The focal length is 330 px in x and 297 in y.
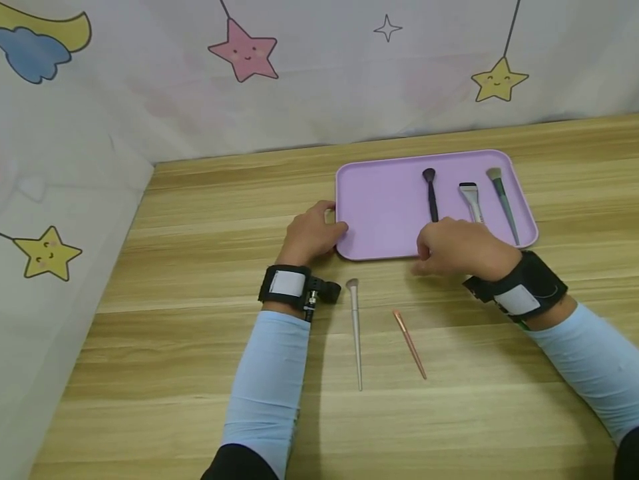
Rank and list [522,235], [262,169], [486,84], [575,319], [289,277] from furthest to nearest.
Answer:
[262,169], [486,84], [522,235], [289,277], [575,319]

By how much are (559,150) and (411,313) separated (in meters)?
0.413

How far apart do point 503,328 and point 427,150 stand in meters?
0.358

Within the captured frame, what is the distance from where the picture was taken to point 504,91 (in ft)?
1.744

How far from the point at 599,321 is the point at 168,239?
2.052 feet

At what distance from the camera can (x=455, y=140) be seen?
58.5 cm

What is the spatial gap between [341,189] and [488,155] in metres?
0.267

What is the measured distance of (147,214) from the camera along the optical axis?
652 millimetres

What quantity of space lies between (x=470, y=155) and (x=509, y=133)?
10.0cm

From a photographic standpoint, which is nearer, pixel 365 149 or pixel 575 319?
pixel 575 319

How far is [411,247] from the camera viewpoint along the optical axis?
19.21 inches

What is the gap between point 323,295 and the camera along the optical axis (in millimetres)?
448

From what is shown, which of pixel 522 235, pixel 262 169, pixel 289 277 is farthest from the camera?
pixel 262 169

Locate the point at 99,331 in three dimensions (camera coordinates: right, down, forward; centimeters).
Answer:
(-32.8, 15.3, 53.5)

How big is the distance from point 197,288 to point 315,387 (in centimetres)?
25.1

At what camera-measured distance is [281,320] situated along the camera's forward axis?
0.403m

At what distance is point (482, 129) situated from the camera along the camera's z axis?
1.961 ft

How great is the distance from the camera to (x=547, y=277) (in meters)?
0.296

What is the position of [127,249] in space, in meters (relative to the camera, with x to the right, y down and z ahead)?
(-0.332, 0.018, 0.615)

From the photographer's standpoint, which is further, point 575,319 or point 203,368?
point 203,368

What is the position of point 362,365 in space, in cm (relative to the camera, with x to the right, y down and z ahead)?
(5.6, 18.2, 42.3)

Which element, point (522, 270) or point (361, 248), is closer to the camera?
point (522, 270)

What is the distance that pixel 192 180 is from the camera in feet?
2.226
